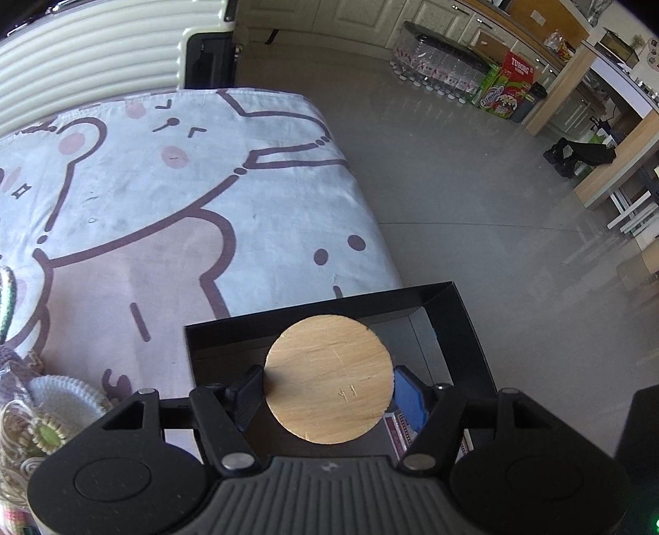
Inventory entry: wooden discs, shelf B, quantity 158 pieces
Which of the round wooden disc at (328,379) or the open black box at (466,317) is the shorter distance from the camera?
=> the round wooden disc
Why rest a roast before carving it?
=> Resting helps the meat keep more of its juices when it is cut.
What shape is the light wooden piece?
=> It is a flat, round disc.
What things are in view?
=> Wooden disc, black box, patterned bedding, gripper, cabinets, tiled floor
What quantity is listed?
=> 158 pieces
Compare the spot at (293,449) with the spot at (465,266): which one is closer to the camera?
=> the spot at (293,449)
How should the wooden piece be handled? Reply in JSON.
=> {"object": "wooden piece", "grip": "hold by opposite edges", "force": "gentle but firm", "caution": "keep it level and avoid dropping it"}
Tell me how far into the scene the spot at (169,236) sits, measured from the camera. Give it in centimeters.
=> about 24.3 centimetres
